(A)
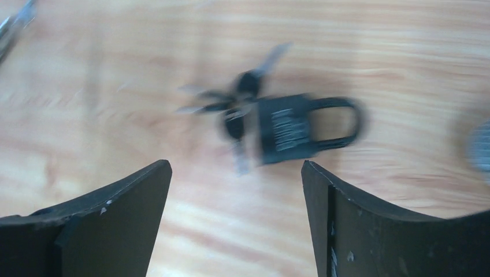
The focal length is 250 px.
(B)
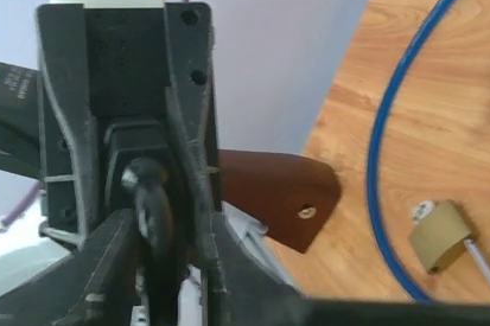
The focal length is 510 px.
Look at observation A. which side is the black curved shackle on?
right
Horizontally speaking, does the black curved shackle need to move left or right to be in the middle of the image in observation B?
right
